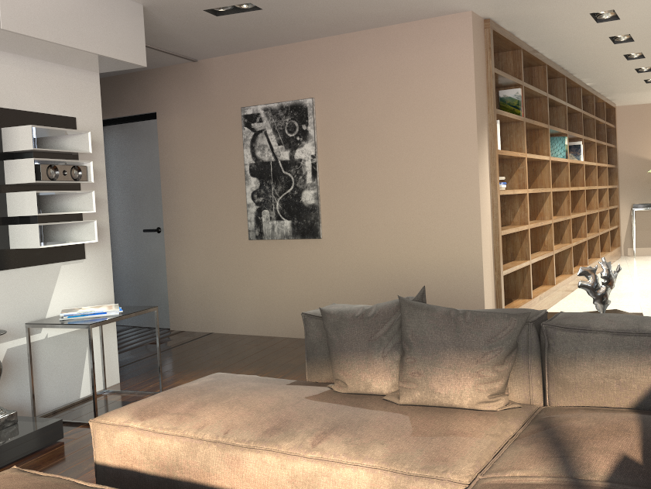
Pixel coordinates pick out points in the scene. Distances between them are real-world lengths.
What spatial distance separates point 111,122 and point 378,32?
10.2 ft

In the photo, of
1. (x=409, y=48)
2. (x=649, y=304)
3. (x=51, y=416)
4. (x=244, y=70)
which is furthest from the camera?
(x=649, y=304)

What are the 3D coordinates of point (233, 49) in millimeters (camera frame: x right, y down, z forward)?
(-787, -1672, 5889)

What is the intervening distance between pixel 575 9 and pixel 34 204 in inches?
155

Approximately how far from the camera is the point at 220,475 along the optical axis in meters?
2.33

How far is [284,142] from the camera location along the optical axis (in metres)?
5.80

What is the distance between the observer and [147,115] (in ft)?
22.0

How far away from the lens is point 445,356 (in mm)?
2397

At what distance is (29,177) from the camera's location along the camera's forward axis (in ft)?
12.7

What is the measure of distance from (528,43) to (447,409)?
180 inches

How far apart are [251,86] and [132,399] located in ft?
9.51

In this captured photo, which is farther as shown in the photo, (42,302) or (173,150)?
(173,150)

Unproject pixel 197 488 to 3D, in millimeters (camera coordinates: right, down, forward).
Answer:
(-433, 830, 2382)

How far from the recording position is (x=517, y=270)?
609 cm

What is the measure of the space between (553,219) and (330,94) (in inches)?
109

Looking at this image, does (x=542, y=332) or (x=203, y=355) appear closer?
(x=542, y=332)

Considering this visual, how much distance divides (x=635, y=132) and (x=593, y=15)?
6443 millimetres

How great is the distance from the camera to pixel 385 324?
8.59ft

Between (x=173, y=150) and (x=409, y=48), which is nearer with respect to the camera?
(x=409, y=48)

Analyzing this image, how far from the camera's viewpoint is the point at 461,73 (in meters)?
4.95

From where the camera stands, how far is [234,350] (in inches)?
220

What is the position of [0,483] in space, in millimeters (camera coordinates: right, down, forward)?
(-938, 689, 2066)

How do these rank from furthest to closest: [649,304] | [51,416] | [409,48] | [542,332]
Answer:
[649,304] → [409,48] → [51,416] → [542,332]
